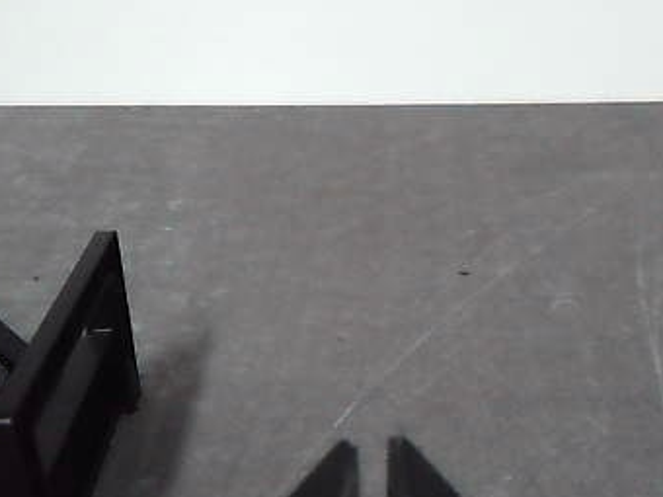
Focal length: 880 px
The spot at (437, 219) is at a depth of 53cm.
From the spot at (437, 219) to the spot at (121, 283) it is 23cm.
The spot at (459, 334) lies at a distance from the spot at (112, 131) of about 37cm.
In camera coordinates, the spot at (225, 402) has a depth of 37cm.
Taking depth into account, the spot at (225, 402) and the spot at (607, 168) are 35cm apart.
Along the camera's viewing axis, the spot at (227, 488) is 32cm out.
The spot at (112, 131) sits 67cm from the camera.
